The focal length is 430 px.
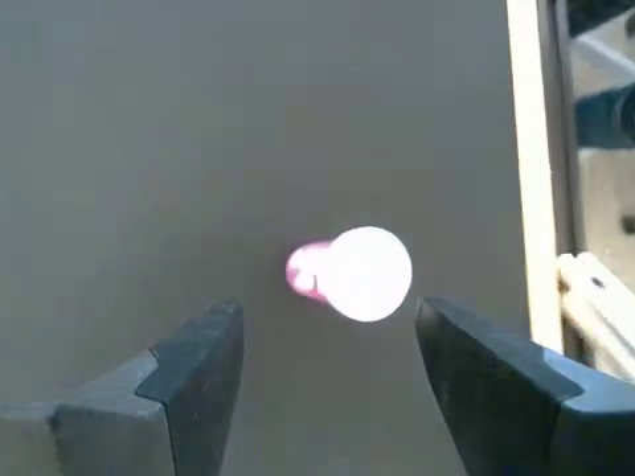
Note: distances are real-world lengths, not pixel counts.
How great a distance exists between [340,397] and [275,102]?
127 millimetres

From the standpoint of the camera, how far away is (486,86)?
21.4 cm

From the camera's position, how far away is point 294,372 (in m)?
0.175

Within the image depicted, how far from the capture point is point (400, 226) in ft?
0.640

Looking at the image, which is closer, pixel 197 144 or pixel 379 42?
pixel 197 144

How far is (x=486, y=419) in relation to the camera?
0.246ft

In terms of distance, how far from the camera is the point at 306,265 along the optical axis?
0.158 meters

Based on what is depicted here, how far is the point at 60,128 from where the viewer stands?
0.502 feet

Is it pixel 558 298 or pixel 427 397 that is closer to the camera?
pixel 427 397

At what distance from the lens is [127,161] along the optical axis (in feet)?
0.524

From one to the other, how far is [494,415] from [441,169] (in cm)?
14.8

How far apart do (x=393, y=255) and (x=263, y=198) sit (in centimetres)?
7.1

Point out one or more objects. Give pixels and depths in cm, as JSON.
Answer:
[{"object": "bottle", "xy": [351, 275], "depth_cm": 12.2}]

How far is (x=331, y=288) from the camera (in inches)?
4.75

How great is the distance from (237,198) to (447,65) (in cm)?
12.1

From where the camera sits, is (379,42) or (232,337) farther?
(379,42)

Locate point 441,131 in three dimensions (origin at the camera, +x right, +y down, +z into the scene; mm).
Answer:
(57, -50, 205)

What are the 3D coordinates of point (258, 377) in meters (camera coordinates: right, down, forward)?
(-0.024, 0.056, 0.171)
